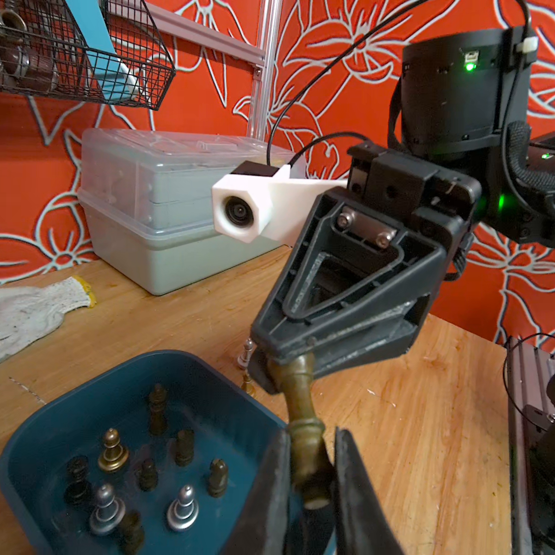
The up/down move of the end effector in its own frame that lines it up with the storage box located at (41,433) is 14.0 cm down.
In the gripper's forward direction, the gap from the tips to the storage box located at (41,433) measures 10.8 cm.
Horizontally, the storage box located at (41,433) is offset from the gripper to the left.
